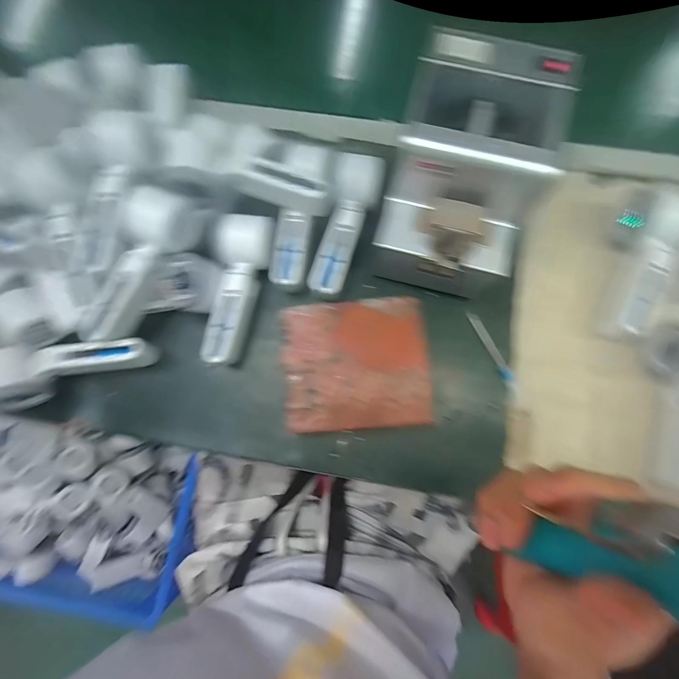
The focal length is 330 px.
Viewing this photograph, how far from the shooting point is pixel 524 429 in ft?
1.159

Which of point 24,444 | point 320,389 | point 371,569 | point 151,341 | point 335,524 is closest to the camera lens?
point 320,389

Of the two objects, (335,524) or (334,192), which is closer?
(334,192)

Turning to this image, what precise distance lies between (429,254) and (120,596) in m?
0.852

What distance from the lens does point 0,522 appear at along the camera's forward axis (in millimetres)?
649

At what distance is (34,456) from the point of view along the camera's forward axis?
638mm

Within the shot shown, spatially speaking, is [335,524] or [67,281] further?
[335,524]

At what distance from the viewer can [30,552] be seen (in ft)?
2.137

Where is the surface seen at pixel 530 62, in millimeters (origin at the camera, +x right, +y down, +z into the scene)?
(159, -229, 273)

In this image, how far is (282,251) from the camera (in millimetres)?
362

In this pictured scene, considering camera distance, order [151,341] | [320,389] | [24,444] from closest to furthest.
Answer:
1. [320,389]
2. [151,341]
3. [24,444]

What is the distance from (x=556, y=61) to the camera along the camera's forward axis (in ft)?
0.882

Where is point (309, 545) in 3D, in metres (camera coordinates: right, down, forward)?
(-0.039, 0.275, 0.440)

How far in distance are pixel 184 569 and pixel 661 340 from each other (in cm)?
65.4

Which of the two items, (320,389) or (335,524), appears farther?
(335,524)

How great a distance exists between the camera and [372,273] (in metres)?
0.415

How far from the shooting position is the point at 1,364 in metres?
0.335

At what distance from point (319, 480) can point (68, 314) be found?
434mm

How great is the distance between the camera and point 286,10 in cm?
48.5

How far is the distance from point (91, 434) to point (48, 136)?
1.747 ft

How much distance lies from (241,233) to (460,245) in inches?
8.82

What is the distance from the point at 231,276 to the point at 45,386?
233 mm

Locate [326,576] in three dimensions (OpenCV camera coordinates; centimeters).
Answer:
(-1.5, 28.5, 39.8)
